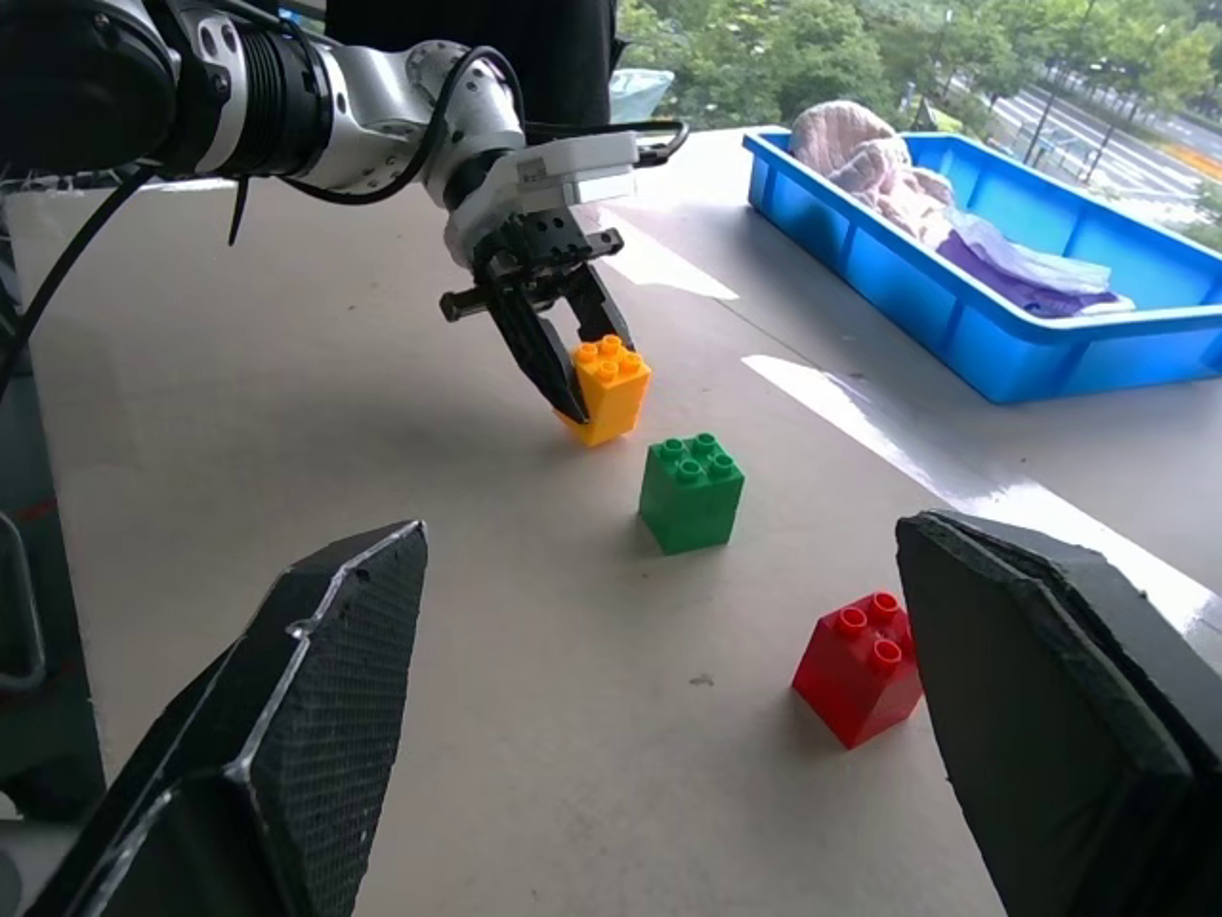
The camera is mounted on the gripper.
Query: The green cube at 694,482: how wide (cm)? Roughly is fine.
Result: 5 cm or so.
Query: How far does the green cube at 694,482 sit from the red cube at 860,679 (cm)? Roughly is fine.
Result: About 10 cm.
